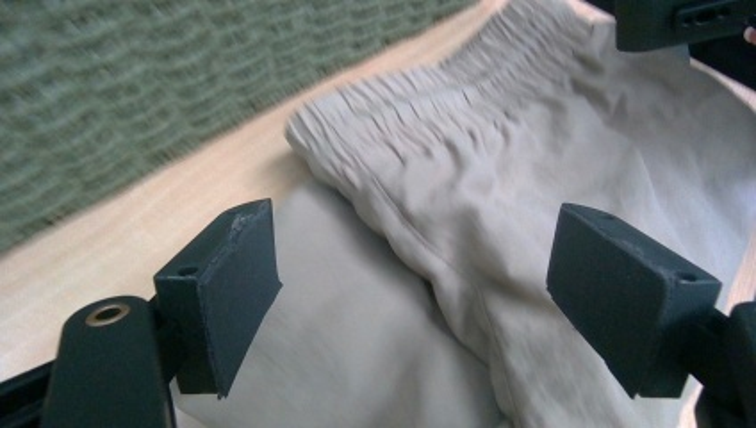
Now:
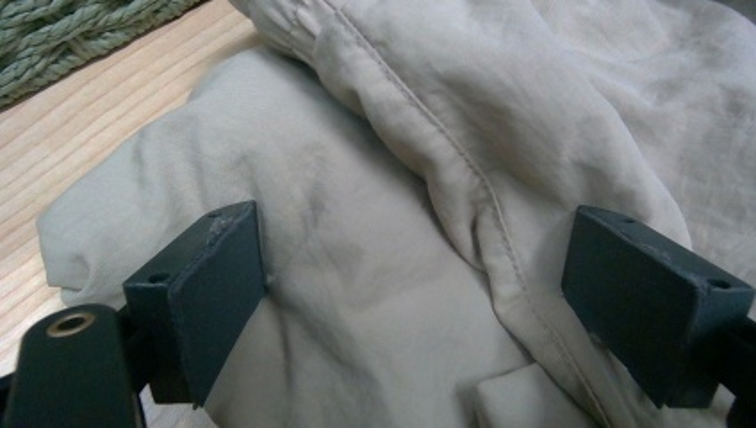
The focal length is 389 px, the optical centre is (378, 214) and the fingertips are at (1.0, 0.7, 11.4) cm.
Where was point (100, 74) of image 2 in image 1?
[184, 172]
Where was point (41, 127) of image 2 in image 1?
[142, 215]
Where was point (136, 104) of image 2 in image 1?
[211, 200]
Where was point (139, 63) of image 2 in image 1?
[211, 164]
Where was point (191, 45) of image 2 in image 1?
[249, 152]
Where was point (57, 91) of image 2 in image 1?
[152, 186]
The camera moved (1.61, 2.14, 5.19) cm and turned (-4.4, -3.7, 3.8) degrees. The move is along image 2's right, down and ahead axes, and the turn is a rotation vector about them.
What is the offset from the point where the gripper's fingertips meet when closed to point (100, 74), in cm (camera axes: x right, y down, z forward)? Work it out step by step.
Same point in image 1: (184, 172)
Lens distortion: small
Corrected for the turn = (184, 172) rotated by (4.4, 3.7, -3.8) degrees = (209, 155)
Shift in x = 209 - 100 = 109 px
Pixels from centre = 209 - 378 = -169 px
Depth = (focal length * move right - pixels from centre * move ahead) / shift = (389 * 1.61 - (-169) * 5.19) / 109 = (626.29 - (-877.11)) / 109 = 1503.4 / 109 = 13.8 cm
Right of the camera ≈ -10.0 cm
Down from the camera ≈ -5.1 cm
From the fingertips = (right, down, depth) - fingertips = (-10.0, -5.1, 13.8) - (1.0, 0.7, 11.4) = (-11.0, -5.8, 2.4) cm
Between the fingers? no
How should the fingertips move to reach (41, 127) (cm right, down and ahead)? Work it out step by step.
Same point in image 1: (142, 215)
Lens distortion: small
Corrected for the turn = (142, 215) rotated by (4.4, 3.7, -3.8) degrees = (174, 200)
Shift in x = 174 - 41 = 133 px
Pixels from centre = 174 - 378 = -204 px
Depth = (focal length * move right - pixels from centre * move ahead) / shift = (389 * 1.61 - (-204) * 5.19) / 133 = (626.29 - (-1058.76)) / 133 = 1685.05 / 133 = 12.7 cm
Right of the camera = (x - centre x) * depth / focal length = (41 - 378) * 12.7 / 389 = -11.0 cm
Down from the camera = (y - centre y) * depth / focal length = (127 - 214) * 12.7 / 389 = -2.8 cm
From the fingertips = (right, down, depth) - fingertips = (-11.0, -2.8, 12.7) - (1.0, 0.7, 11.4) = (-12.0, -3.5, 1.3) cm
Between the fingers? no
